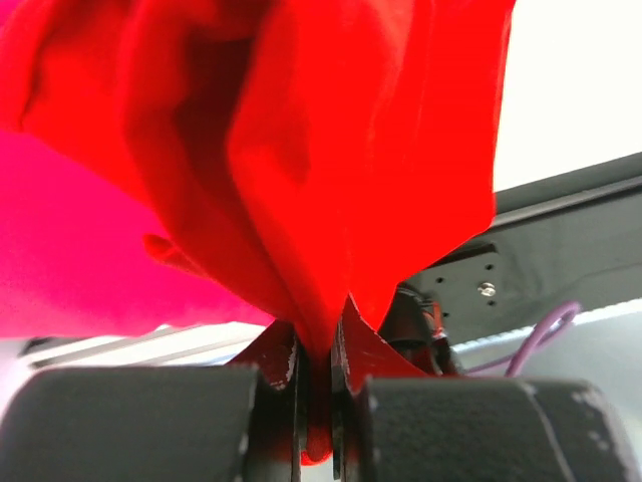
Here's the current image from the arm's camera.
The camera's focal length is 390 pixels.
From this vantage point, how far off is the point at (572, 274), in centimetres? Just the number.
33.1
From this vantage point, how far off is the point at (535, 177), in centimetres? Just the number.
28.5
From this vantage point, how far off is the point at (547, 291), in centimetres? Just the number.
33.8
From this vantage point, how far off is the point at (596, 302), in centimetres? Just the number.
34.9
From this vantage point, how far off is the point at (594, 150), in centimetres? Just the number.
27.6
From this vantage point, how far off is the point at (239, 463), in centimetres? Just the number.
3.0
